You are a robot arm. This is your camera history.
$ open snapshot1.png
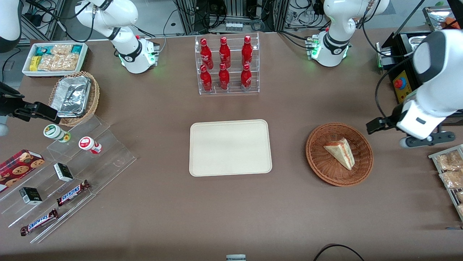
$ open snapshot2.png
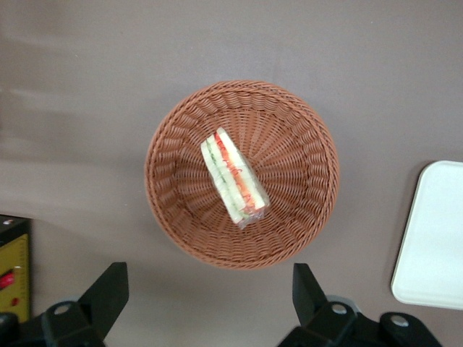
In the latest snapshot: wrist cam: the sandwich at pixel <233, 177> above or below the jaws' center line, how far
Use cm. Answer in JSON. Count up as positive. {"up_cm": 1.6}
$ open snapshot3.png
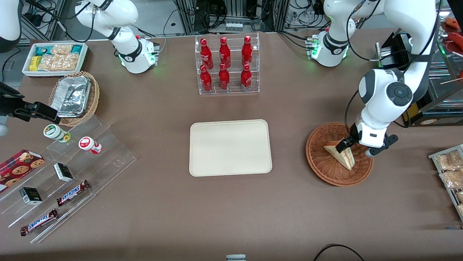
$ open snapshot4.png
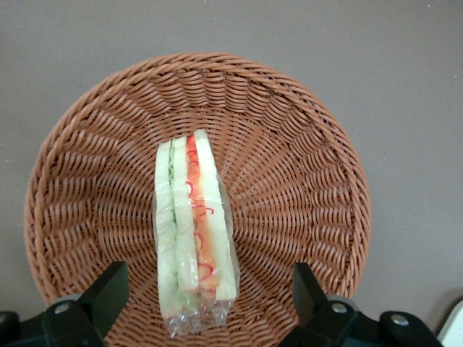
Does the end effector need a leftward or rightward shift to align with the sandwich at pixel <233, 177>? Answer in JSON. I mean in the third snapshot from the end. {"estimate": "right"}
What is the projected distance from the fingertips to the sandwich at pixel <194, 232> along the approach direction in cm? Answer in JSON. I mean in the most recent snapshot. {"estimate_cm": 2.1}
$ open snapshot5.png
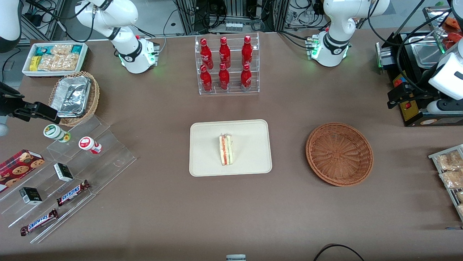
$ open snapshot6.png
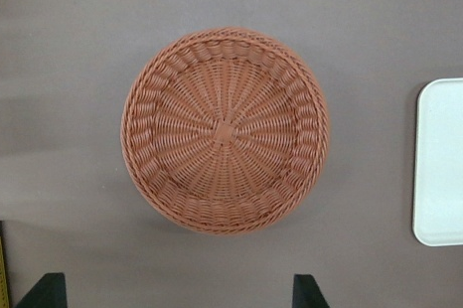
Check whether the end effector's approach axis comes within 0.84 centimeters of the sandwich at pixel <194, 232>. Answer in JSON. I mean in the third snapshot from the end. {"estimate": false}
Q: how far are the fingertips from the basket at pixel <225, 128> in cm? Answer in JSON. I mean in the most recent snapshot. {"estimate_cm": 43.2}
